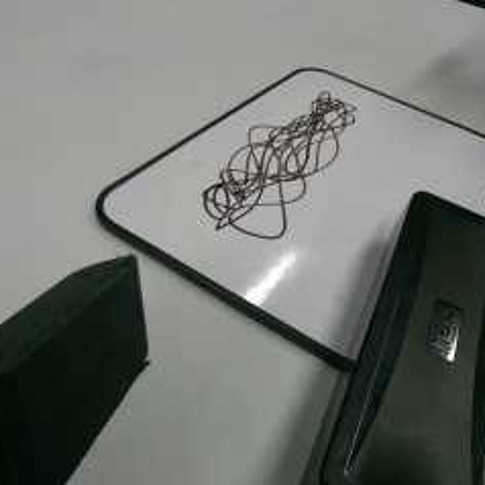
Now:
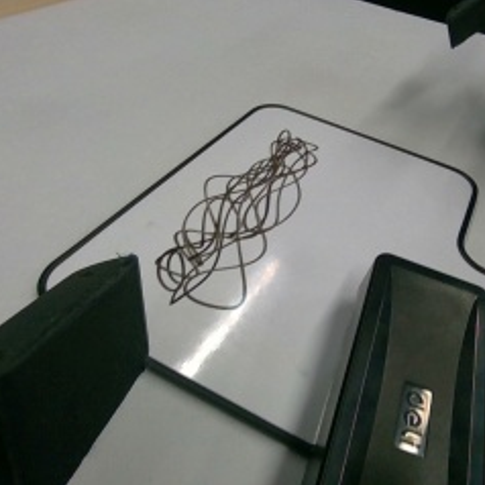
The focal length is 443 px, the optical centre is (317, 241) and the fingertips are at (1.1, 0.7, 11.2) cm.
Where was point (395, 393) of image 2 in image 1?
[428, 306]
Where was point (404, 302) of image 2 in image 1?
[438, 233]
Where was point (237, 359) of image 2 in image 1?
[277, 282]
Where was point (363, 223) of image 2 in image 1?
[398, 176]
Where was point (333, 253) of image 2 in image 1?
[368, 199]
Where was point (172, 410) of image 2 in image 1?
[217, 321]
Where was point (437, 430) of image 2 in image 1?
[465, 342]
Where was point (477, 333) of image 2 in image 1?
out of view
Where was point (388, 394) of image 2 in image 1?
[421, 306]
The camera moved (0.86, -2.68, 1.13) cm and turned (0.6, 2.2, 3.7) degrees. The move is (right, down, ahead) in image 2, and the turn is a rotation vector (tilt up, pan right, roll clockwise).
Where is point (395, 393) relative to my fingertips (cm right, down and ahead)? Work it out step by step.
Match in image 1: (428, 306)
Lens distortion: small
Corrected for the turn = (428, 306) rotated by (-0.6, -2.2, -3.7) degrees = (414, 303)
Parallax in y = 303 - 393 = -90 px
Pixels from centre = 303 - 241 = 62 px
Depth = (focal length × move down - pixels from centre × move ahead) / parallax = (443 × (-2.68) - 62 × 1.13) / (-90) = (-1187.24 - 70.06) / (-90) = -1257.3 / (-90) = 14.0 cm
Right of the camera = (x - centre x) × depth / focal length = (395 - 317) × 14.0 / 443 = 2.5 cm
Down from the camera = (y - centre y) × depth / focal length = (393 - 241) × 14.0 / 443 = 4.8 cm
Offset = (right, down, depth) - fingertips = (2.5, 4.8, 14.0) - (1.1, 0.7, 11.2) = (1.4, 4.1, 2.8) cm
Is that point where the fingertips would close? no
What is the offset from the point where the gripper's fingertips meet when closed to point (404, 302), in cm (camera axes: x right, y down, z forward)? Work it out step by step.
Match in image 1: (438, 233)
Lens distortion: small
Corrected for the turn = (438, 233) rotated by (-0.6, -2.2, -3.7) degrees = (419, 231)
Parallax in y = 231 - 302 = -71 px
Pixels from centre = 231 - 241 = -10 px
Depth = (focal length × move down - pixels from centre × move ahead) / parallax = (443 × (-2.68) - (-10) × 1.13) / (-71) = (-1187.24 - (-11.3)) / (-71) = -1175.94 / (-71) = 16.6 cm
Right of the camera = (x - centre x) × depth / focal length = (404 - 317) × 16.6 / 443 = 3.3 cm
Down from the camera = (y - centre y) × depth / focal length = (302 - 241) × 16.6 / 443 = 2.3 cm
Offset = (right, down, depth) - fingertips = (3.3, 2.3, 16.6) - (1.1, 0.7, 11.2) = (2.2, 1.6, 5.4) cm
Is that point where the fingertips would close? no
